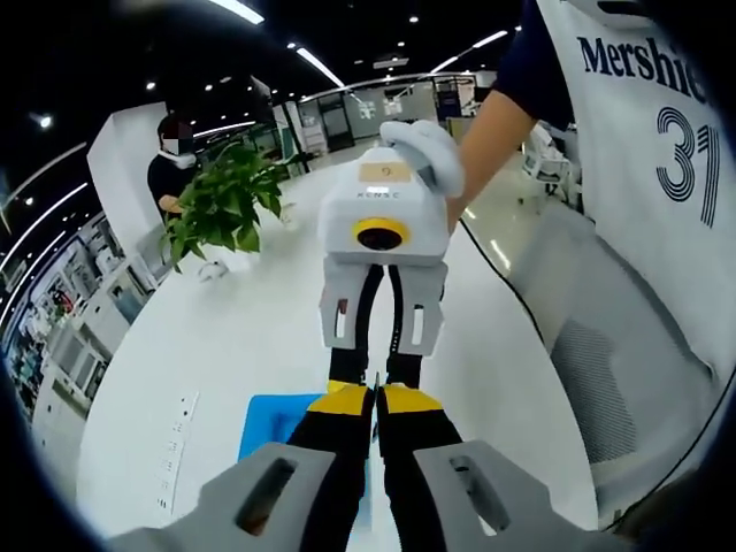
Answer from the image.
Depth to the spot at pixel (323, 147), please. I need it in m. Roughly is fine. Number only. 5.80
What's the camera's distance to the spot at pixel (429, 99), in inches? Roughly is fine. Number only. 192
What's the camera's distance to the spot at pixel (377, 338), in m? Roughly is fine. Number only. 0.36
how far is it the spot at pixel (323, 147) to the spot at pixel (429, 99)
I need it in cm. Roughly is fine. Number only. 310
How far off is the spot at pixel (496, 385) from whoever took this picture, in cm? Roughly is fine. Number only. 26
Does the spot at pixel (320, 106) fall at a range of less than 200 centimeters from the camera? No
